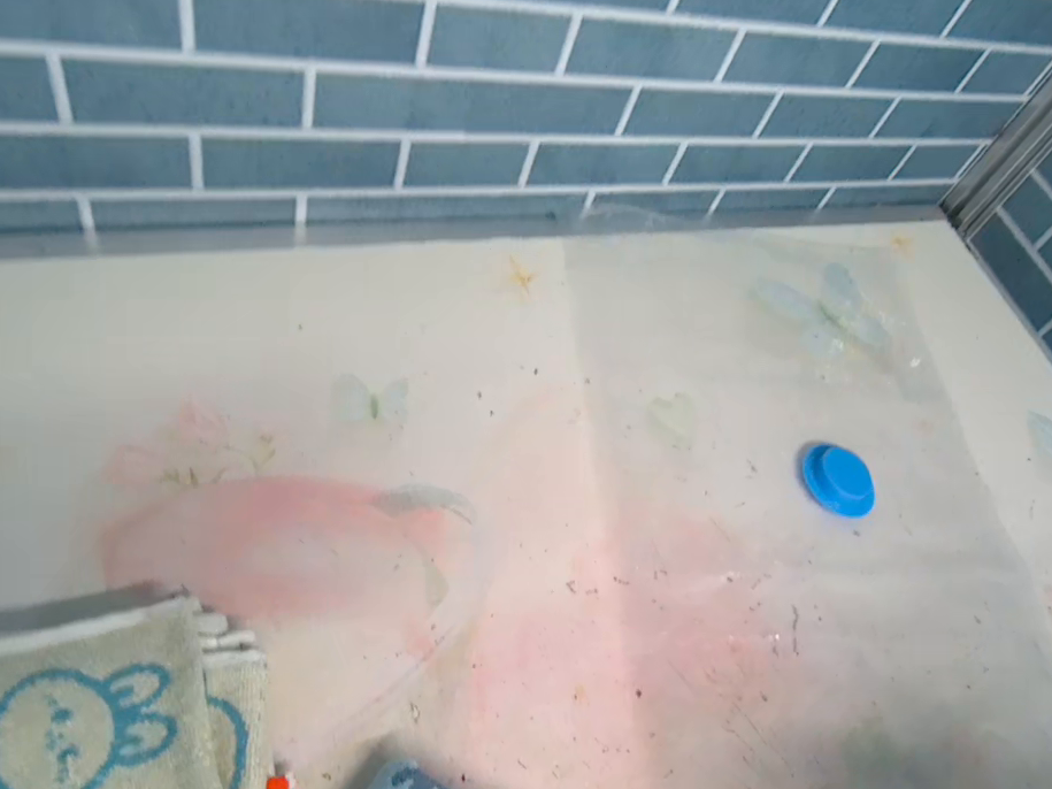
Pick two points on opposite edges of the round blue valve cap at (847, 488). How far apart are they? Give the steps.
Real span ~ 5.3 cm
Edges: (809, 449), (870, 511)
Span in pixels = sqrt((870 - 809)**2 + (511 - 449)**2) = 87 px
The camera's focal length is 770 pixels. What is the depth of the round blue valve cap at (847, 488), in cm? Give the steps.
Distance from the camera = focal length * real span / span in pixels = 770 * 5.3 / 87 = 46.9 cm
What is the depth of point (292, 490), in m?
0.395
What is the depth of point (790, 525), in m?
0.482
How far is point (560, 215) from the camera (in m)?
0.563
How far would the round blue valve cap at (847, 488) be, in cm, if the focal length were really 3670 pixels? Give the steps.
Distance from the camera = focal length * real span / span in pixels = 3670 * 5.3 / 87 = 223.6 cm
